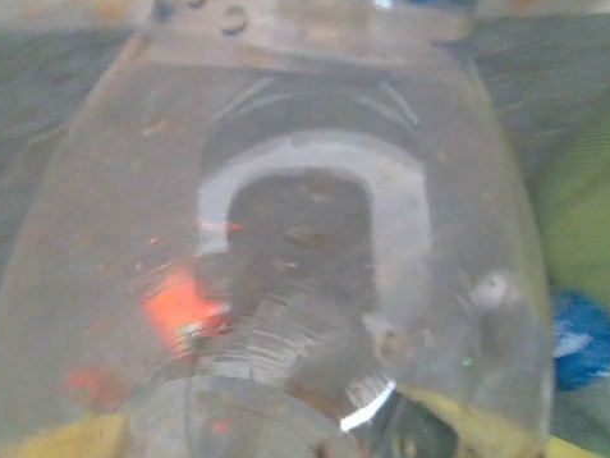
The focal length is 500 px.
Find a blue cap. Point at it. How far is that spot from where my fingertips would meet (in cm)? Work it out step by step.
Where the fingertips would meet: at (253, 421), depth: about 9.4 cm
Blue cap: at (590, 339), depth: about 33.2 cm
Ahead = object depth - fingertip depth = 33.2 - 9.4 = 23.8 cm
Right of the fingertips: about 22.8 cm
Down from the fingertips: about 3.5 cm
Total distance = sqrt(ahead^2 + right^2 + down^2) = sqrt(23.8^2 + 22.8^2 + 3.5^2) = 33.1 cm
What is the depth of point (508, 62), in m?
0.511
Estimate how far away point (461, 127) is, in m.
0.473
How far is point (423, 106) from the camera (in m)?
0.477
